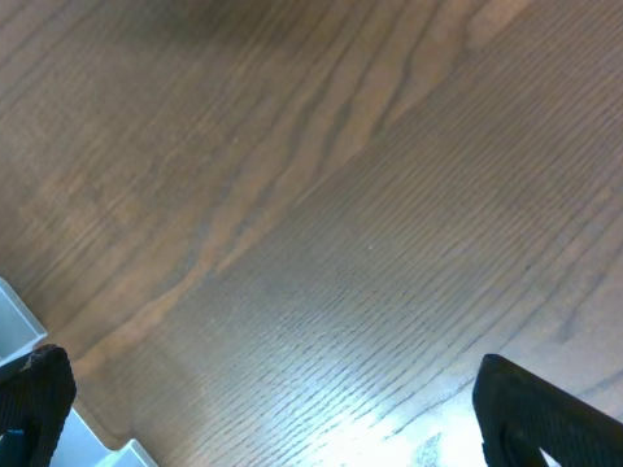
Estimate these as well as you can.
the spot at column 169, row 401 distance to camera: 30 centimeters.
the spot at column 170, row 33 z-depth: 28 centimeters.
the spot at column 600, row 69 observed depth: 27 centimeters.
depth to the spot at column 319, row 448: 30 centimeters.
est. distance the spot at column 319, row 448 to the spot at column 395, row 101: 24 centimeters.
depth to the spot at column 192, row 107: 28 centimeters.
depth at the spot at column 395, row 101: 28 centimeters.
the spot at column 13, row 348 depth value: 29 centimeters.
